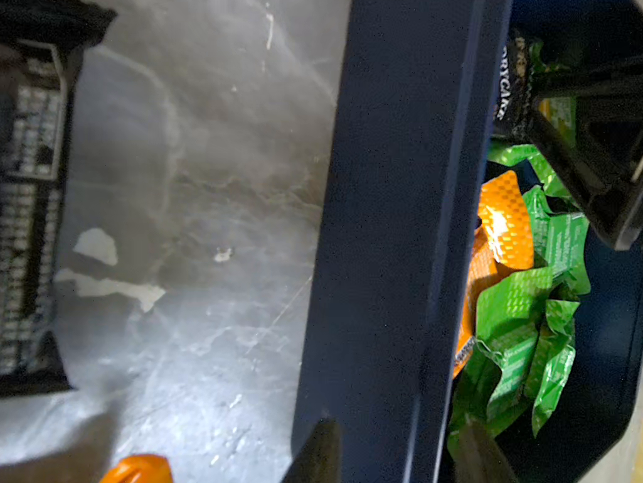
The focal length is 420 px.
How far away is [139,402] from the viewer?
12.5 centimetres

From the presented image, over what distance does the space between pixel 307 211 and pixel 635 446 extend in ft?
1.792

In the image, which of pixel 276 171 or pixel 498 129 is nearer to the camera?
pixel 276 171

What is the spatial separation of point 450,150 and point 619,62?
9.8cm

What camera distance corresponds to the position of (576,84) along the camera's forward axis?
0.506 feet

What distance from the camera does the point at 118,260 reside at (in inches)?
4.50

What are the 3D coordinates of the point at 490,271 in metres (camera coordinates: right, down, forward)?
(0.074, 0.012, 0.174)

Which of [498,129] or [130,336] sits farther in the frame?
[498,129]

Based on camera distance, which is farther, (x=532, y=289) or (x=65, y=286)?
(x=532, y=289)

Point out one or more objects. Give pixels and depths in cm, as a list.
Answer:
- black pkt (510,89): 15.8 cm
- cookies (523,336): 18.6 cm
- storage box (406,168): 11.2 cm

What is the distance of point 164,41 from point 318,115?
4.7cm

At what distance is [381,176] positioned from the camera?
4.73 inches

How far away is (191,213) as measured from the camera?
0.122 metres

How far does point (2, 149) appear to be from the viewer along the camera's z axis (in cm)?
8.4

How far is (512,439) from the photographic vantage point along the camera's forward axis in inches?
7.80

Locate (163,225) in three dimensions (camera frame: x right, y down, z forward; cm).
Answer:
(-4.0, -0.5, 11.8)

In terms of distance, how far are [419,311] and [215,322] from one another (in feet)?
0.200

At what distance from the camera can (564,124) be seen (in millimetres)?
179
